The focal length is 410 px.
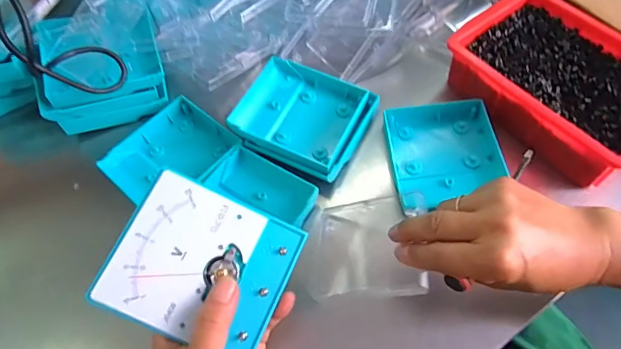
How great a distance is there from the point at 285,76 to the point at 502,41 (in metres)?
0.234

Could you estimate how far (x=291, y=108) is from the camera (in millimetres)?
437

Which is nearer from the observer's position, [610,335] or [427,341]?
[427,341]

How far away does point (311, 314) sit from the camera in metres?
0.363

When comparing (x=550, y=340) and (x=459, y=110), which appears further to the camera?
(x=550, y=340)

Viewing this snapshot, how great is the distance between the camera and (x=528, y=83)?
1.305ft

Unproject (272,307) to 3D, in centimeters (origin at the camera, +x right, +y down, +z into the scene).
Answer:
(-2.6, 9.2, 28.8)

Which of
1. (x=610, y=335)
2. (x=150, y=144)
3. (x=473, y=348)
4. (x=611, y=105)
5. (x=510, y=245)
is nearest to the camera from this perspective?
(x=510, y=245)

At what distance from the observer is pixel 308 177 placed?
40.1 centimetres

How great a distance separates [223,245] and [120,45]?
0.301 m

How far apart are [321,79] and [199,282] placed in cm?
25.7

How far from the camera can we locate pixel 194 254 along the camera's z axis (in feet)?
0.926

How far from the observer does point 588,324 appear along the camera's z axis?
1.002 metres

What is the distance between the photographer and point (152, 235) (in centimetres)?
28.1

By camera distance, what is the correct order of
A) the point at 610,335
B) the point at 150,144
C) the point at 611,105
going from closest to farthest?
the point at 611,105, the point at 150,144, the point at 610,335

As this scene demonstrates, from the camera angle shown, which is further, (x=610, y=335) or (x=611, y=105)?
(x=610, y=335)

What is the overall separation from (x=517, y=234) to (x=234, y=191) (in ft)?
0.865

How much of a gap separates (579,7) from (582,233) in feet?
0.931

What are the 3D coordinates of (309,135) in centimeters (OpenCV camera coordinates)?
(-0.1, -4.1, 42.4)

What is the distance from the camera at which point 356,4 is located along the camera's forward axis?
0.489 metres

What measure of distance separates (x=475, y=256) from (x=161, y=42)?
40.5 cm

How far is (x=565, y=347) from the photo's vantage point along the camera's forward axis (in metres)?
0.520

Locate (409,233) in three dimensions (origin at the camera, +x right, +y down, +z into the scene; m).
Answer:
(0.072, 0.042, 0.293)
